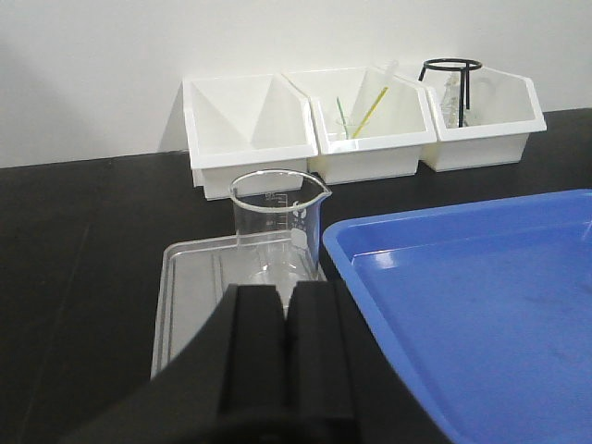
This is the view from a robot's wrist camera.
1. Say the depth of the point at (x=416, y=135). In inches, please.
22.8
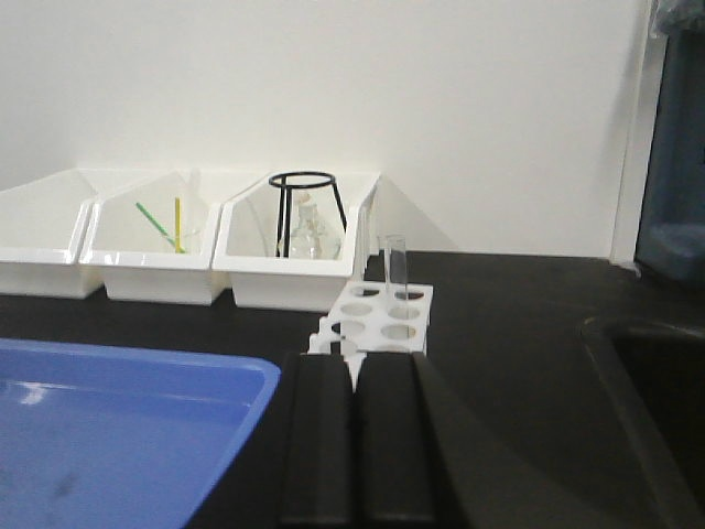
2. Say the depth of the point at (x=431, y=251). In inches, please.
30.7
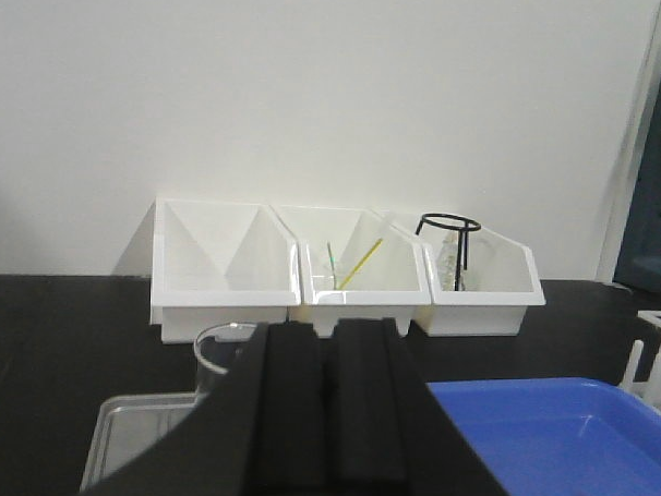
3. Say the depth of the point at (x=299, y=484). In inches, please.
2.9
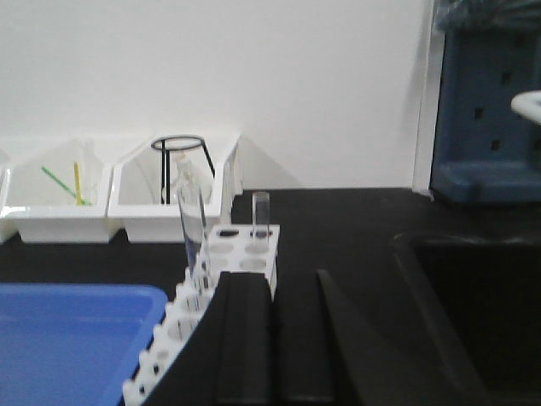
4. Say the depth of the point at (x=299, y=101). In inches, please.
28.6
